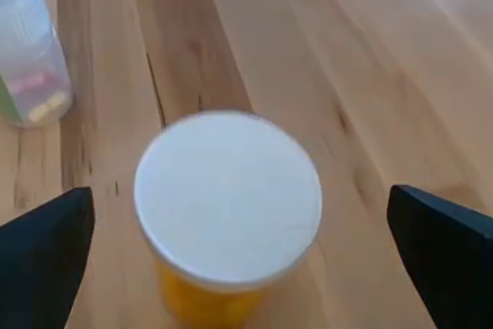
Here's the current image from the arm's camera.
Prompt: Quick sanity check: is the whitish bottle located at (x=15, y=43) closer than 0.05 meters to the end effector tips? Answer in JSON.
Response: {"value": false}

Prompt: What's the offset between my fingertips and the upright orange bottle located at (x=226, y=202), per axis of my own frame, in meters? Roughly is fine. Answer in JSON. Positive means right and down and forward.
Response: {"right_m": -0.01, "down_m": -0.01, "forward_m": -0.01}

